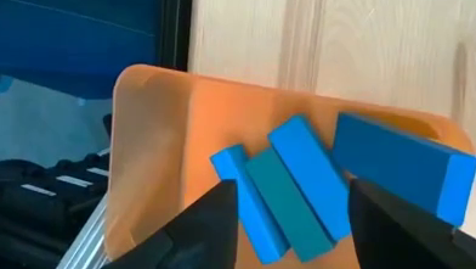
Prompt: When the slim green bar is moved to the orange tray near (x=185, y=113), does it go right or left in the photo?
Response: Left.

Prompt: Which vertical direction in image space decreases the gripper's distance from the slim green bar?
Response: Down.

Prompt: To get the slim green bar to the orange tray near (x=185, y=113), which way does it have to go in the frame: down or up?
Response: Up.

